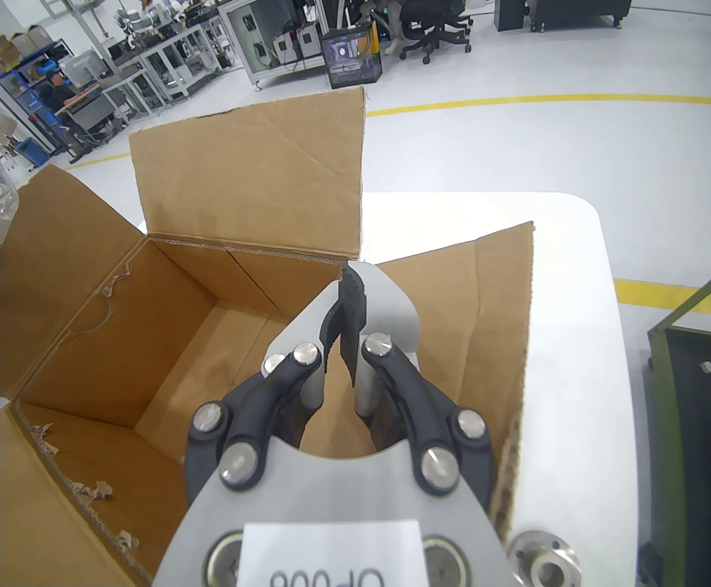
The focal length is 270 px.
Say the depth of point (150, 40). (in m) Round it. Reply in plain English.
The depth is 3.7 m.
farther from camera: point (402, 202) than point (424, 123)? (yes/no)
No
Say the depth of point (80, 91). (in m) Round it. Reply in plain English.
I'd say 3.8 m.
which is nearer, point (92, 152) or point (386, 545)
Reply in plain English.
point (386, 545)
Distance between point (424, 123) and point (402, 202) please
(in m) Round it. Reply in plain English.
Looks like 1.7 m.
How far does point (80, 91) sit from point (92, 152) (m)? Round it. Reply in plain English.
About 1.0 m.
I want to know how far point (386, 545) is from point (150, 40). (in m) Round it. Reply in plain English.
6.0 m
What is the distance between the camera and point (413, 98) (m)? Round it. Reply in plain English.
That's 2.0 m.
